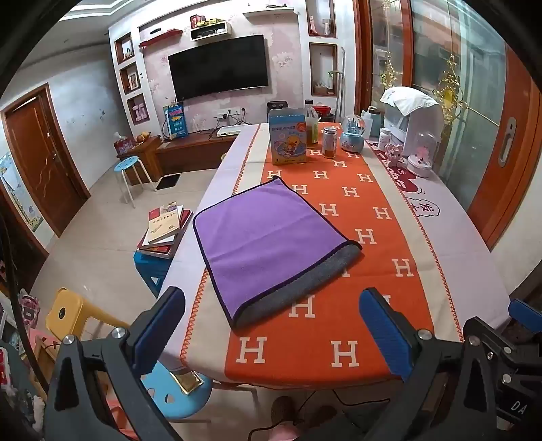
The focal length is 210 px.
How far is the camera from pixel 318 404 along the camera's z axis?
2.334 ft

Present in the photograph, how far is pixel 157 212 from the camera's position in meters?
0.884

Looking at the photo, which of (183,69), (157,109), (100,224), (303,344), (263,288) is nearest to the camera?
(303,344)

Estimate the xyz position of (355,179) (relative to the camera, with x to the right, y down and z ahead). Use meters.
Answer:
(0.274, -0.160, 0.617)

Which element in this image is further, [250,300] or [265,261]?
[265,261]

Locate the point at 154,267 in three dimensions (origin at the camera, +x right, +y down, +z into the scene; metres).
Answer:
(-0.501, 0.163, 0.804)

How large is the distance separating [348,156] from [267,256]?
55.3 centimetres

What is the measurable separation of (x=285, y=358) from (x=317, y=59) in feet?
8.181

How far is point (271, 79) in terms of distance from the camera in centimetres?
187.1

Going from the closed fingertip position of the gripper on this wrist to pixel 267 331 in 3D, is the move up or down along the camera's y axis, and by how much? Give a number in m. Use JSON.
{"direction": "down", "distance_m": 0.136}

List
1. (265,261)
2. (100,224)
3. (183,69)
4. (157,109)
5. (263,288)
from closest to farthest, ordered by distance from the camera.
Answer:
(263,288) < (265,261) < (183,69) < (100,224) < (157,109)

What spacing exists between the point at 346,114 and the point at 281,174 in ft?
5.879

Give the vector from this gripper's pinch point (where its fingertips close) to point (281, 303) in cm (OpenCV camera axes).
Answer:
(2.0, 9.2, 21.5)

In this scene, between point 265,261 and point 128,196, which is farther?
point 128,196

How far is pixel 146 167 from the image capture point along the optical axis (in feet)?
7.080

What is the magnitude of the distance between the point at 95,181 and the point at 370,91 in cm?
406.2

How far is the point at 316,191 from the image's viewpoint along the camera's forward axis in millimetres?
585

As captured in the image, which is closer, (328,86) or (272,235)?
(272,235)

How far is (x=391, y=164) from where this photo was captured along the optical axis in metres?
0.676

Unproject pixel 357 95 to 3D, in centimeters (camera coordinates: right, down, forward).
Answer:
(77.4, -118.2, 143.9)

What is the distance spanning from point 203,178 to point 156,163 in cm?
70.6

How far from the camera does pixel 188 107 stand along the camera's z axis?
2.115 meters

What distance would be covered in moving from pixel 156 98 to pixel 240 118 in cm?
115.9

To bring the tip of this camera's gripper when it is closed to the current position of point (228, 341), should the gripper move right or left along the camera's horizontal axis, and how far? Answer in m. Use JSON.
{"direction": "left", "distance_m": 0.069}

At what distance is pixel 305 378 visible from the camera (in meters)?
0.260

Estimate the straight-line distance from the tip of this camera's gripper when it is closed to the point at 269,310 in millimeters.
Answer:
230

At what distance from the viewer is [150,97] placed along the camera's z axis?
6.215ft
